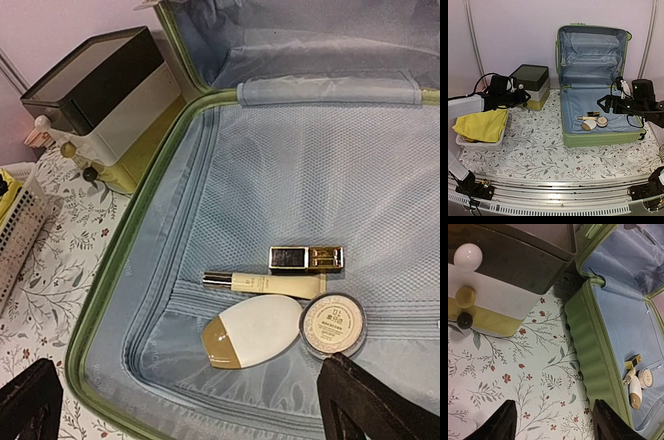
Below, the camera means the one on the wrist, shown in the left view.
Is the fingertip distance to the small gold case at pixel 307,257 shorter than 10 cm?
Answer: No
